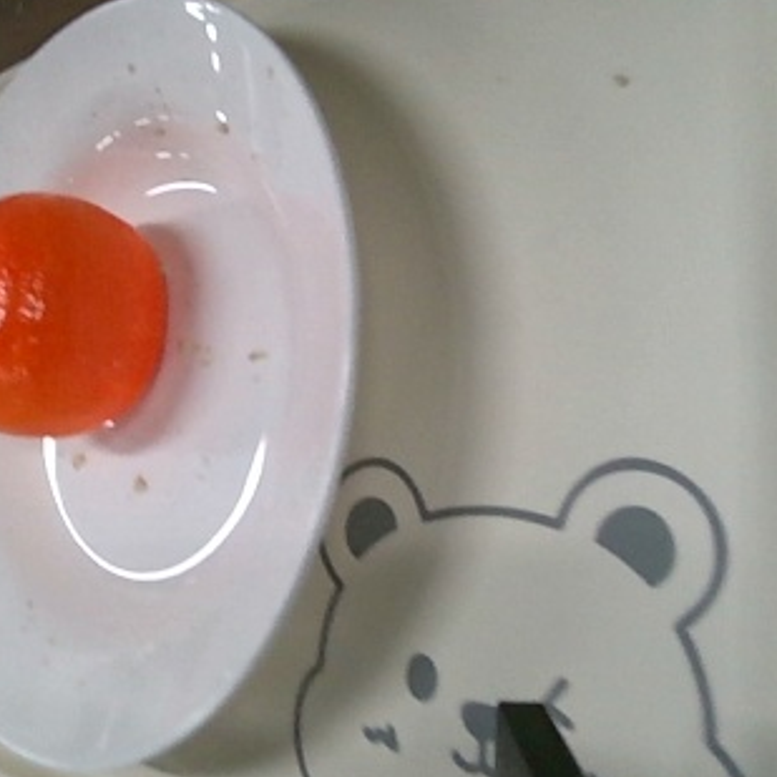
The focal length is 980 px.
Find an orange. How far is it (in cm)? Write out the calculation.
Pixel: (49, 290)
Edge pixels: (47, 194), (47, 433)
Apparent size = 433 - 194 = 239 px
True size ~ 7.0 cm
Depth = focal length * true size / apparent size = 980 * 7.0 / 239 = 28.7 cm
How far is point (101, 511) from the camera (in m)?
0.31
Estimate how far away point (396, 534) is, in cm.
23.7
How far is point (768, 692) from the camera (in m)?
0.17
